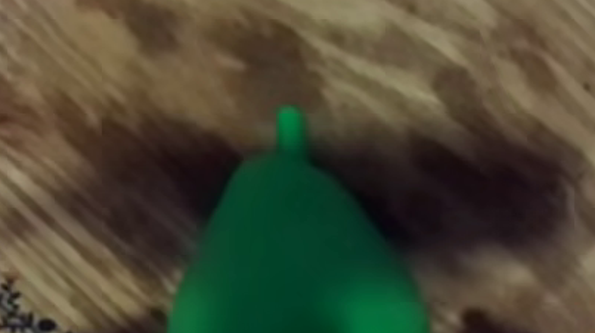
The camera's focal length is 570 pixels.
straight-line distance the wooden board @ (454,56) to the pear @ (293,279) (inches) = 3.4
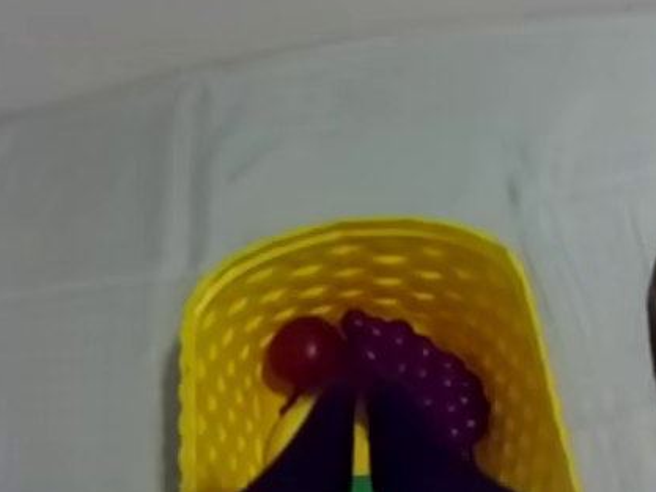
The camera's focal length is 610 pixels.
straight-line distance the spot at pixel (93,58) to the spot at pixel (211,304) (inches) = 14.1
